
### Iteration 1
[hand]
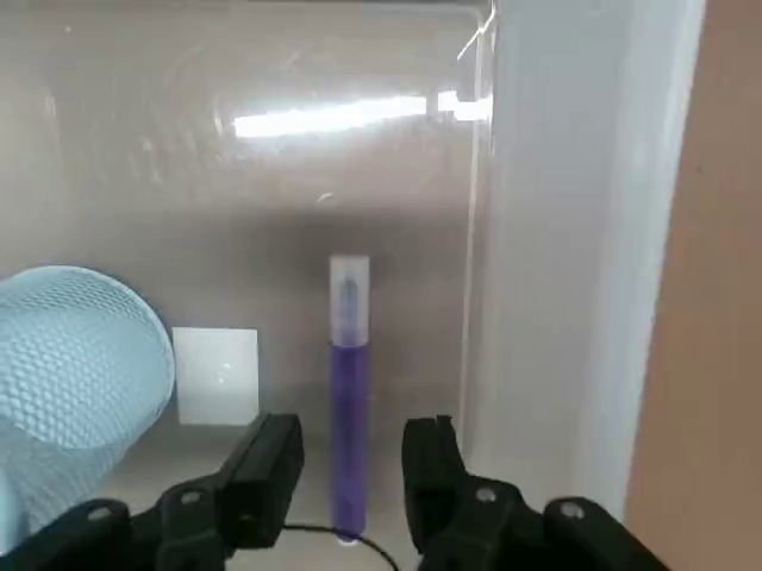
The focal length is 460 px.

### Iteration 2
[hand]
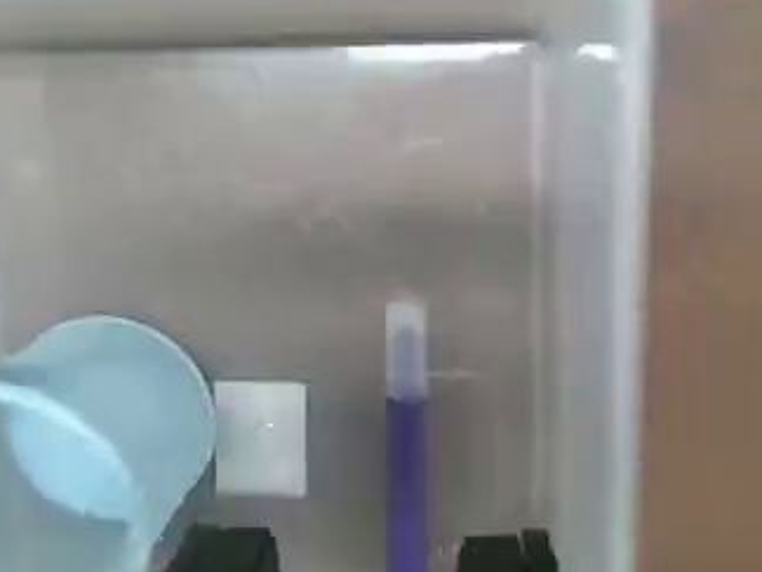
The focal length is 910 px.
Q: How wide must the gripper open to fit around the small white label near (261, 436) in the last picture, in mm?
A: Approximately 34 mm
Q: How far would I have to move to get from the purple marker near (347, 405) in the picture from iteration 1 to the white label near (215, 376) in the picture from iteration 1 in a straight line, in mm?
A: Approximately 59 mm
